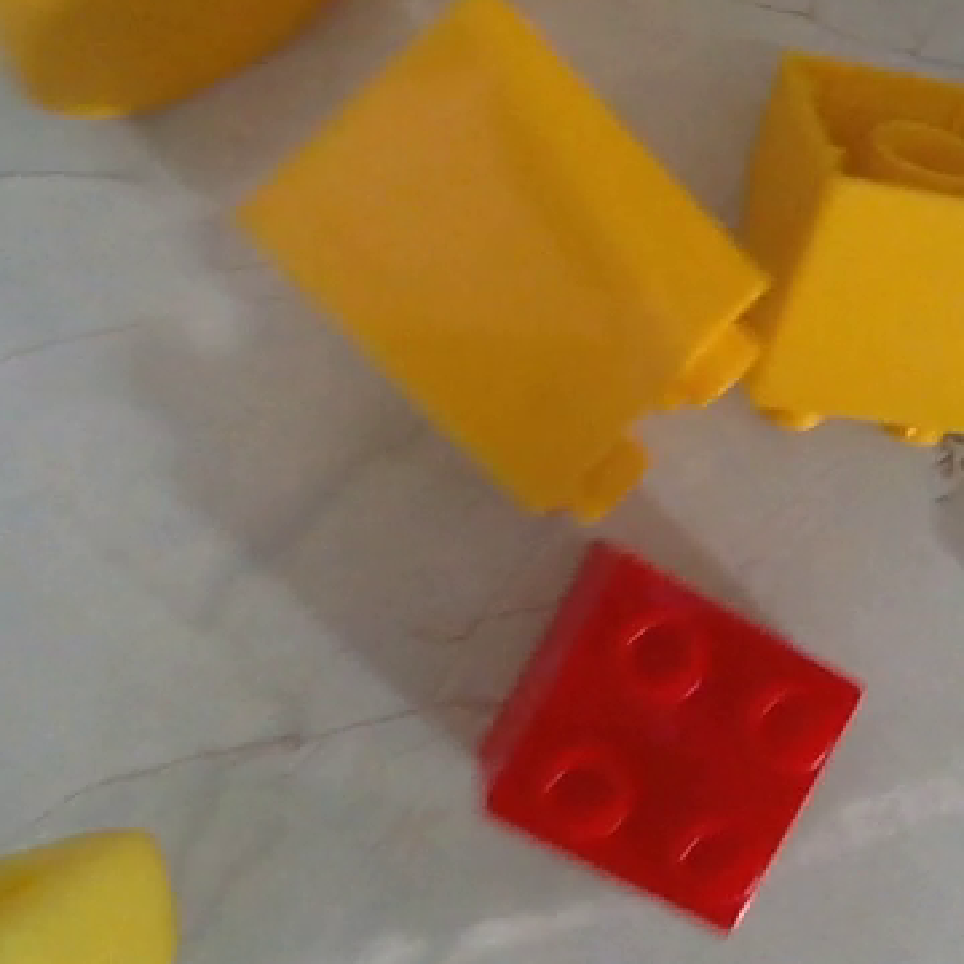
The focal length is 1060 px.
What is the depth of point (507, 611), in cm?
12.8
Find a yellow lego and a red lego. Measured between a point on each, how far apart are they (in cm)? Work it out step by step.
Yellow lego: pixel (925, 231), depth ≈ 10.4 cm
Red lego: pixel (662, 737), depth ≈ 11.0 cm
Offset across the image ≈ 5.8 cm
Depth offset = 11.0 - 10.4 = 0.6 cm
Total distance = sqrt(offset across the image^2 + depth offset^2) = sqrt(5.8^2 + 0.6^2) = 5.8 cm
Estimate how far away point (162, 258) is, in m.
0.12
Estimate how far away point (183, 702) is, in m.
0.12
